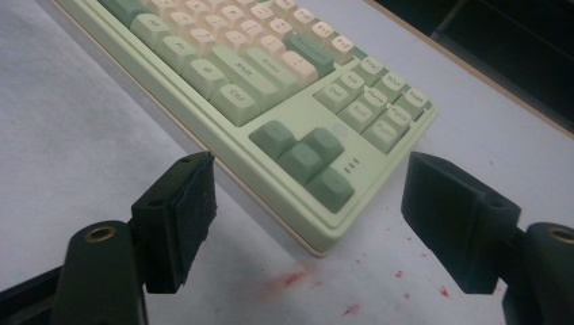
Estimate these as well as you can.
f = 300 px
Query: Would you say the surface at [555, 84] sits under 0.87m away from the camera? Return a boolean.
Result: False
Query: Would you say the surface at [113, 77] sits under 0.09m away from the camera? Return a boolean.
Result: False
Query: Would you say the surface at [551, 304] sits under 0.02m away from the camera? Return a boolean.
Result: False
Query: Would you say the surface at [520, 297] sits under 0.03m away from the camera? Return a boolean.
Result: False
